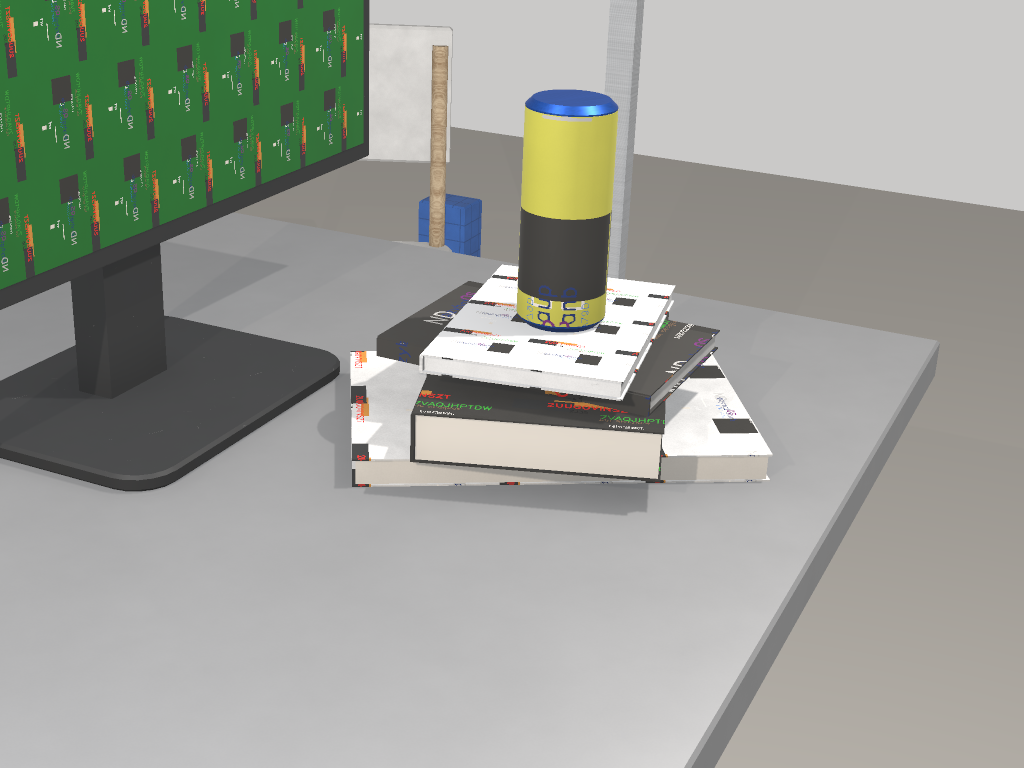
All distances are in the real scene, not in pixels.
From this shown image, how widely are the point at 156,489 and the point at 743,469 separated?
1.093 feet

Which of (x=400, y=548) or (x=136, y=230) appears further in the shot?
(x=136, y=230)

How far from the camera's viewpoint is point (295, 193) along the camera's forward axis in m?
4.695

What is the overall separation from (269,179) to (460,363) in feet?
0.829

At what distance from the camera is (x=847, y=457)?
918 millimetres

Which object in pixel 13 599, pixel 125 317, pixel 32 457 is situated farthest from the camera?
pixel 125 317

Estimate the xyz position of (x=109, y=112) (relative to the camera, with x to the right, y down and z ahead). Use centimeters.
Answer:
(-22.8, -15.4, 86.2)

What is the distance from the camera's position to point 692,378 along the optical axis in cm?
97.8

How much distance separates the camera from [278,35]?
100.1 centimetres

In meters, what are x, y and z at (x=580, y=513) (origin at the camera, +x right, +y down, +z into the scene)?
(0.038, 0.071, 0.838)

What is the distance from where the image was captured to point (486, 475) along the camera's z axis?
86.4cm

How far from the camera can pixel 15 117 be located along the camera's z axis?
794 millimetres

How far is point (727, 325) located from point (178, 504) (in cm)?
46.1

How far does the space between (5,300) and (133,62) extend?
16.0 cm

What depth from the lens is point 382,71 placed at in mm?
2643

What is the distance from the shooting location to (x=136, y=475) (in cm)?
83.8
